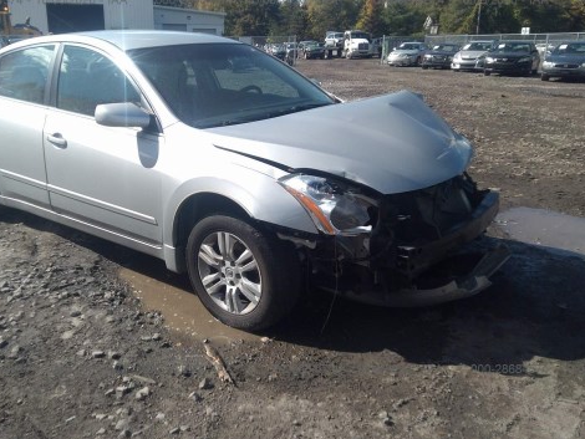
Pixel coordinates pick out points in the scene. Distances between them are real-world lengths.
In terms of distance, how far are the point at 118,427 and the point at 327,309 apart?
5.45ft

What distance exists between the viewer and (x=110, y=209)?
4063mm

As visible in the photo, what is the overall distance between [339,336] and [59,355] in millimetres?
1686

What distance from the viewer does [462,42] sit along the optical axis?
41958mm

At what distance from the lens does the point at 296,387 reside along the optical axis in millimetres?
3098

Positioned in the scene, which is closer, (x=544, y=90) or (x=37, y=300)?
(x=37, y=300)

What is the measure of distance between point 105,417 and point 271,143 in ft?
5.76

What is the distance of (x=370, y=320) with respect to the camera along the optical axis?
3792 mm

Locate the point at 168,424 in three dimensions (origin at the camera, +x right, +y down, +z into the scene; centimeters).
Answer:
(-60, 100, 277)

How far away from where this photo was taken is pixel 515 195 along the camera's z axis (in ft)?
21.6

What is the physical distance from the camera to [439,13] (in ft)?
264

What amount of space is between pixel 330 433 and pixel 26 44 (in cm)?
416

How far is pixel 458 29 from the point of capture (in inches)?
2895

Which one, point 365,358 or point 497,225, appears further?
point 497,225

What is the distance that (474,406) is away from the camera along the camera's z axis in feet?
9.78

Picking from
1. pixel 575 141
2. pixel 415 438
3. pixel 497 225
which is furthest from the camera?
pixel 575 141

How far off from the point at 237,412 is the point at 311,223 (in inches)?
41.8

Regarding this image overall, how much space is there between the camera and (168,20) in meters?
50.5

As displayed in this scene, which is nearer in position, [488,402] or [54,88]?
[488,402]

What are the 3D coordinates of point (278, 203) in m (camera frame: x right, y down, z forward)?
(-0.08, -0.09, 3.23)

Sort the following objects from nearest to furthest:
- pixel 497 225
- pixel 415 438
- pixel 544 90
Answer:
1. pixel 415 438
2. pixel 497 225
3. pixel 544 90

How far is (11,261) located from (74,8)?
148ft

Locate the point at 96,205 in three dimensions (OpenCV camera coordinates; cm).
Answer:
(-144, -10, 414)
